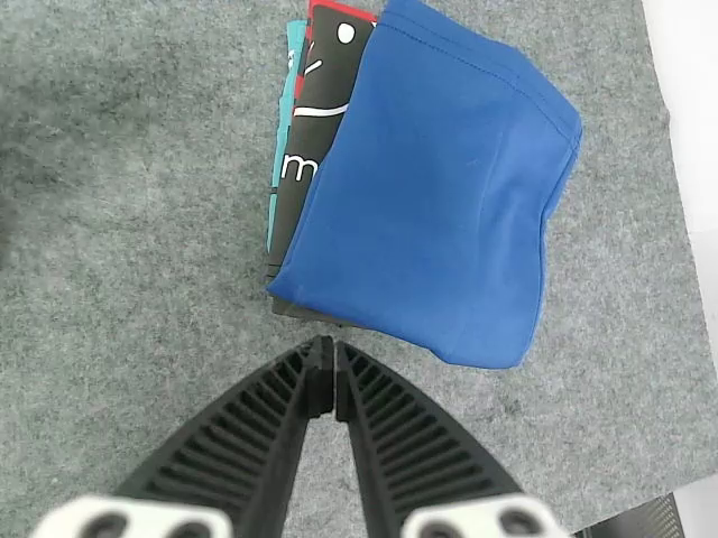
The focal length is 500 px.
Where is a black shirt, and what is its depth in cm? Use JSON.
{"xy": [327, 79], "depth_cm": 27.8}
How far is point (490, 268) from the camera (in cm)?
26.9
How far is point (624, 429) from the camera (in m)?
0.388
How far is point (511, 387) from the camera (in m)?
0.361
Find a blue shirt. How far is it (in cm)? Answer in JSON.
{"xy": [449, 191], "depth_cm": 26.8}
